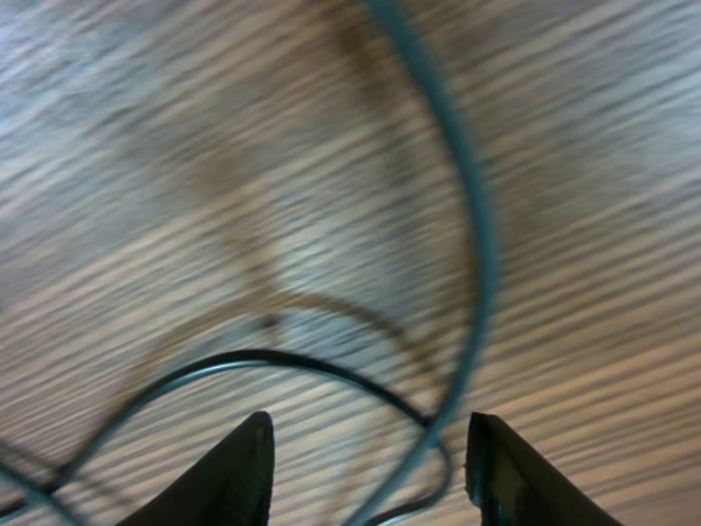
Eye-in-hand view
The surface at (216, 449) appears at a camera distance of 7.6 centimeters.
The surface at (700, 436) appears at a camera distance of 14.1 centimeters.
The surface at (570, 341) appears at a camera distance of 11.0 centimeters.
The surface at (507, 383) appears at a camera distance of 11.9 centimeters.
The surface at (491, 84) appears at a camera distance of 7.2 centimeters.
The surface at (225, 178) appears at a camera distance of 8.0 centimeters.
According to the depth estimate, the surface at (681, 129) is 7.8 centimeters from the camera.
